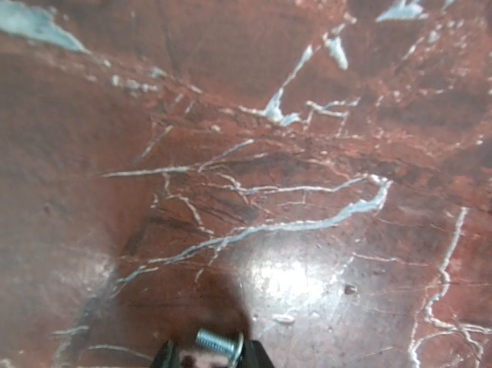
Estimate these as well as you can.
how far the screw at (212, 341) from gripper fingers 0.4 cm.
